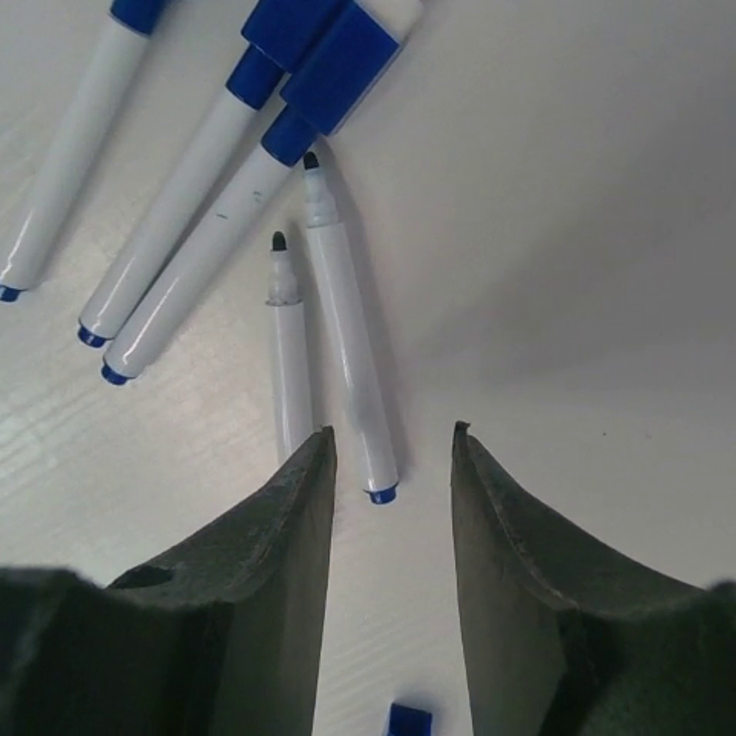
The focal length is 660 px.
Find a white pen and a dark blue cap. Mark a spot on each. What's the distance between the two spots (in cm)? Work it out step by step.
White pen: pixel (328, 236), depth ≈ 15.1 cm
Dark blue cap: pixel (3, 292), depth ≈ 16.0 cm
Offset across the image ≈ 8.1 cm
Depth offset = 16.0 − 15.1 = 0.9 cm
Straight-line distance = √(offset across the image² + depth offset²) = √(8.1² + 0.9²) = 8.1 cm
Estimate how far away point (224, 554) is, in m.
0.081
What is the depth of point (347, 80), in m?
0.132
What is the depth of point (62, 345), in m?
0.170
